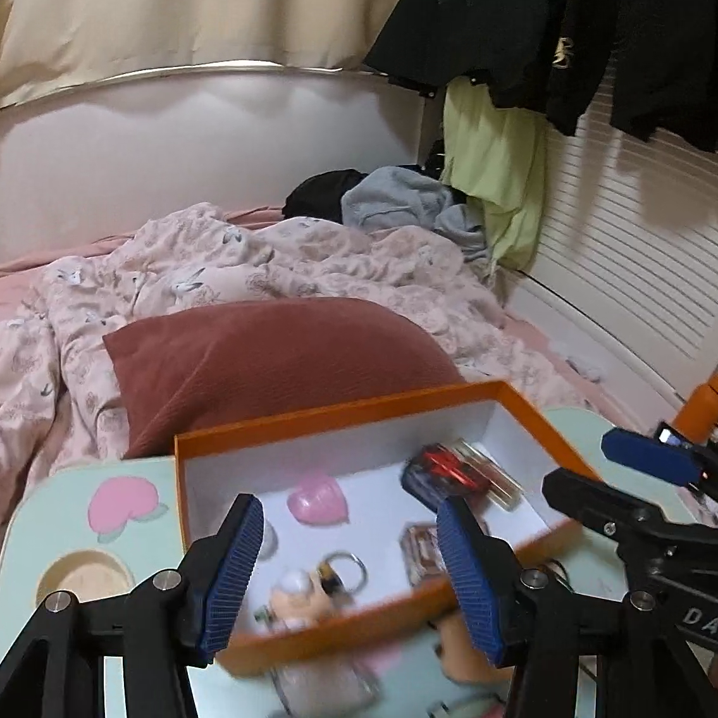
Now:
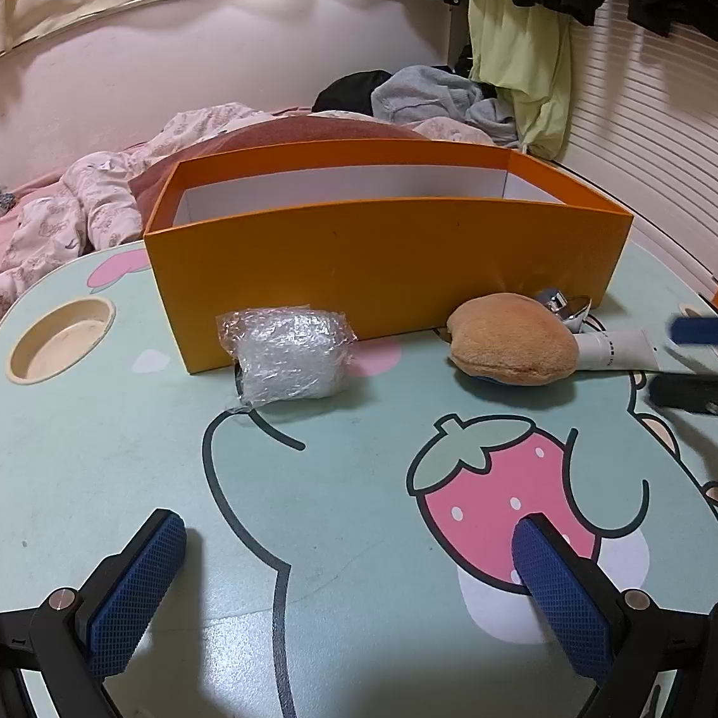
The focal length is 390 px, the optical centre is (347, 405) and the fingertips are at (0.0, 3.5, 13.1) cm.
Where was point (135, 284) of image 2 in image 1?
[142, 541]
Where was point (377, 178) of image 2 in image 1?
[370, 437]
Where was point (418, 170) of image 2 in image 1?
[408, 422]
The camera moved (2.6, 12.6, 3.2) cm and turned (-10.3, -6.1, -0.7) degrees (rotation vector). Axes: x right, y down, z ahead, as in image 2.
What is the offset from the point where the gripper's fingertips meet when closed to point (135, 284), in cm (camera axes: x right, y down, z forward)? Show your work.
Match in image 1: (142, 541)
Lens distortion: too large to triangulate
Depth ~ 21.5 cm
Right of the camera ~ -13.6 cm
Down from the camera ~ -7.7 cm
From the fingertips = (right, down, depth) - fingertips = (-13.6, -7.7, 21.5) - (0.0, 3.5, 13.1) = (-13.6, -11.2, 8.4) cm
Between the fingers? no
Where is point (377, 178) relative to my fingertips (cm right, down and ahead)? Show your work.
Match in image 1: (370, 437)
Lens distortion: too large to triangulate
Depth ~ 23.1 cm
Right of the camera ~ 2.1 cm
Down from the camera ~ -15.3 cm
From the fingertips = (right, down, depth) - fingertips = (2.1, -15.3, 23.1) - (0.0, 3.5, 13.1) = (2.1, -18.8, 10.0) cm
Between the fingers? no
